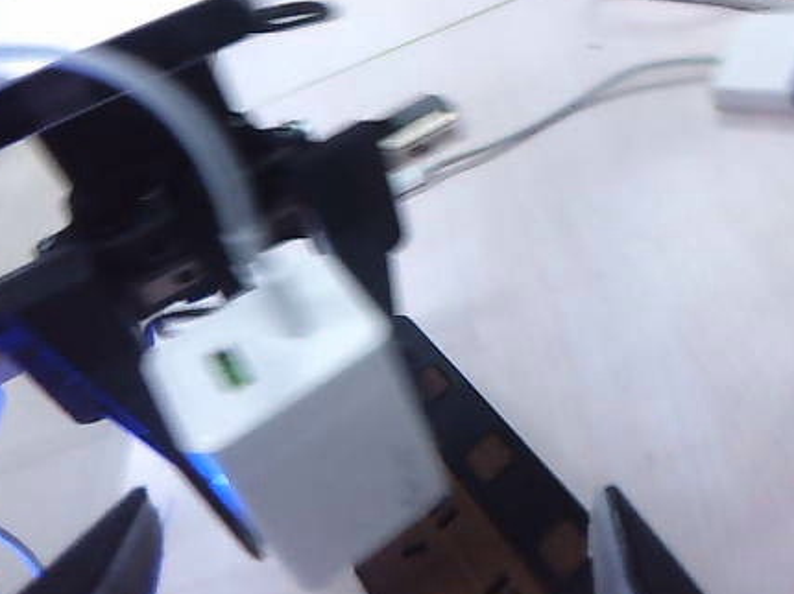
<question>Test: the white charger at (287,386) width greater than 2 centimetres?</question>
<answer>yes</answer>
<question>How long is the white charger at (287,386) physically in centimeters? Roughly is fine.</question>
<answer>7 centimetres</answer>
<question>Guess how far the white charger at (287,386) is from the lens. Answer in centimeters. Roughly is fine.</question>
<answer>17 centimetres</answer>
